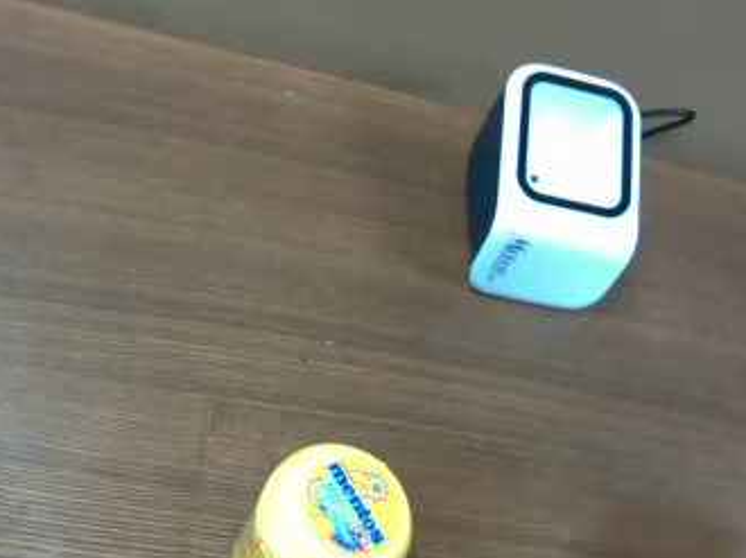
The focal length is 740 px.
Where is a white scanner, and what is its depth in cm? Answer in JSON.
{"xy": [554, 168], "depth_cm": 42.1}
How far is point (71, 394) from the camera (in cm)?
36.6
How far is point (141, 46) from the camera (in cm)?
50.6
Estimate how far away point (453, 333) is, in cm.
43.7
